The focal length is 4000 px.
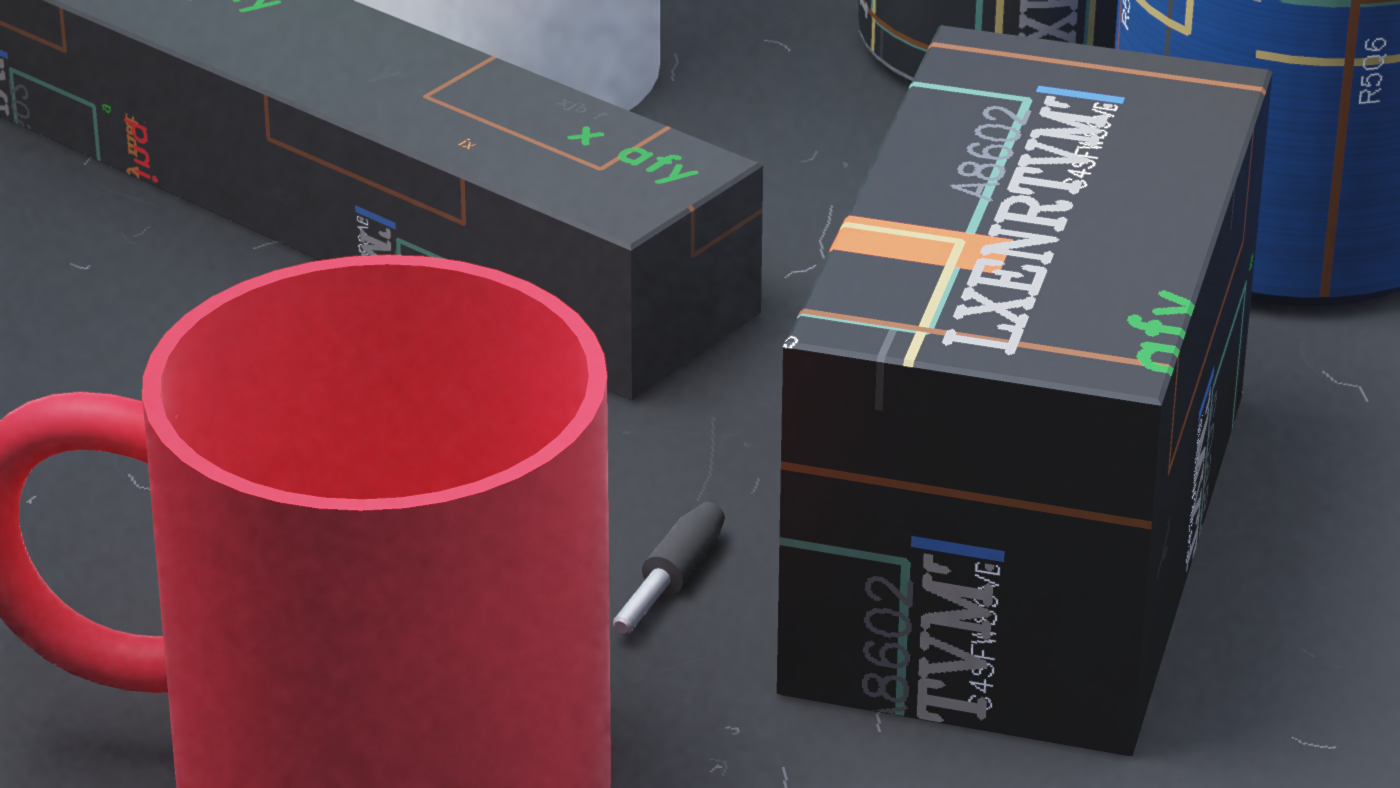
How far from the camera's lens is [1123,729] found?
28.27 inches

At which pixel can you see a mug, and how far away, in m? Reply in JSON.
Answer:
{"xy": [356, 590], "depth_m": 0.644}

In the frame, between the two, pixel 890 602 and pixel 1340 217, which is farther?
pixel 1340 217

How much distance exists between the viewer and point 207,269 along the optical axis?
85.9cm

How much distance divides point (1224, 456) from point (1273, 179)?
0.208 feet

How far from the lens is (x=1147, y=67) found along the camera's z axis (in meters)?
0.78

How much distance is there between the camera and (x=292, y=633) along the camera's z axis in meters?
0.65

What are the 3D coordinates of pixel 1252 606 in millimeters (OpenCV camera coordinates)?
(105, 40, 760)

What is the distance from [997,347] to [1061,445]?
2.0cm

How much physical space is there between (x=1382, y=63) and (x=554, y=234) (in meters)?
0.17

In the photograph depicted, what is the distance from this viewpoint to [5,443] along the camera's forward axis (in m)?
0.68

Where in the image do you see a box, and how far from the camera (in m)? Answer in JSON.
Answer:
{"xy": [1019, 388], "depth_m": 0.685}

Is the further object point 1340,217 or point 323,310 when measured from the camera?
point 1340,217

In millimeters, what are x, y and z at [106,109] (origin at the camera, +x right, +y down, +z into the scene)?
(-132, -63, 886)

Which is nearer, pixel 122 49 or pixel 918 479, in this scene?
pixel 918 479

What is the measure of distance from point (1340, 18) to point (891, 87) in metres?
0.15

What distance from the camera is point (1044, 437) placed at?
68.9cm

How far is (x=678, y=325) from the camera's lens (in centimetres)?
82.0

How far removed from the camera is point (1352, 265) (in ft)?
2.75
